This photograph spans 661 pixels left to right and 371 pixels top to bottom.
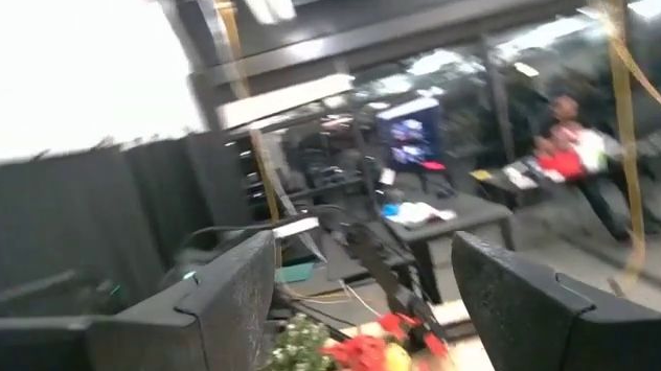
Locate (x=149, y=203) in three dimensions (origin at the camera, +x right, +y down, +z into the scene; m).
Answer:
(-1.370, 0.134, 2.581)

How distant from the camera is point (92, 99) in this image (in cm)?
266.2

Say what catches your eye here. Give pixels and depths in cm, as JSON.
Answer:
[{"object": "person", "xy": [566, 143], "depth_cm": 249.9}]

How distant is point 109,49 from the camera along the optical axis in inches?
111.97

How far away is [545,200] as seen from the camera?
12.404ft

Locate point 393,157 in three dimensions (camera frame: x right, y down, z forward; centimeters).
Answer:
(32.5, -14.5, 173.9)

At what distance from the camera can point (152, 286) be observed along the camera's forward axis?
2421 mm

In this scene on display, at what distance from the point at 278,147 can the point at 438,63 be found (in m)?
1.961

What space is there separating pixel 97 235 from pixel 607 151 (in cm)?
367.9

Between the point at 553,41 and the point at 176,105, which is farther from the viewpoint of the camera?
the point at 553,41

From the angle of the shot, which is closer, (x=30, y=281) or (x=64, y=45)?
(x=30, y=281)

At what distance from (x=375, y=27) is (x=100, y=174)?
2761mm

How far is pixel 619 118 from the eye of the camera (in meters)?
3.161

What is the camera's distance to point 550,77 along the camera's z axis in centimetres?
378.5

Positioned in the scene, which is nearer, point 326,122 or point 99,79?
point 99,79

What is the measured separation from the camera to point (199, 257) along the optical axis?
614 mm

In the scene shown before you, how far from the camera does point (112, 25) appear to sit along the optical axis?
9.385 ft

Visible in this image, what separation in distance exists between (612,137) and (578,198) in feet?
2.843
